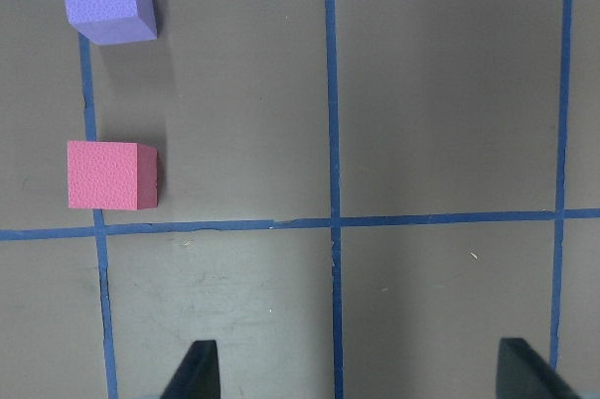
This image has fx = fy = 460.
Operator: What's the vertical misalignment between the gripper heading and the purple block near (111,19), seen in the wrist cam? A rough figure will do.
Robot: The purple block near (111,19) is 17 cm up.
Operator: how do i move the hand so it points straight at the red-pink block near (111,175), left/right and up/down
A rough figure will do.
Robot: 20 cm to the left and 4 cm up in the gripper's own frame.
Operator: How far ahead, along the approach direction, is the red-pink block near (111,175) from the gripper fingers? A rough figure will do.
Robot: 26 cm or so.
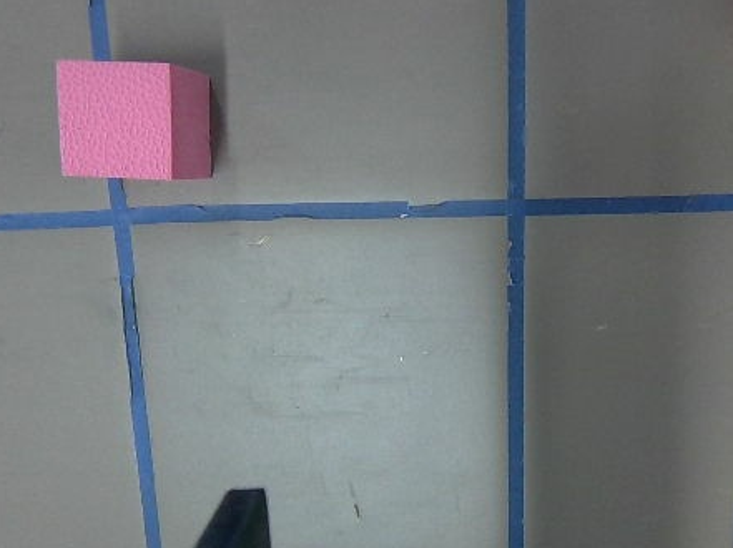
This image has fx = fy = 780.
Operator: What's the vertical misalignment between the gripper heading and the red-pink block near (133,122), seen in the wrist cam? A rough figure will do.
Robot: The red-pink block near (133,122) is 9 cm up.
Operator: How far ahead, along the approach direction, is the red-pink block near (133,122) from the gripper fingers? A rough figure will do.
Robot: 26 cm or so.
